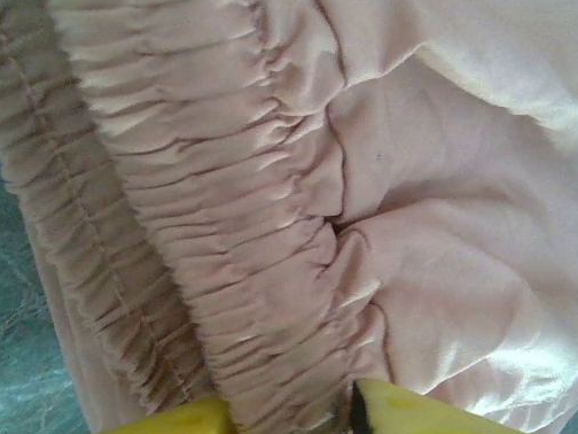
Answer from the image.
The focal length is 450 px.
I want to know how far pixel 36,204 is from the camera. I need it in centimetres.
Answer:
8.6
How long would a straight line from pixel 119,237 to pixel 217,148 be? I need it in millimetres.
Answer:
27
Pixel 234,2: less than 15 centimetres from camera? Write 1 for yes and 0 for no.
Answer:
1
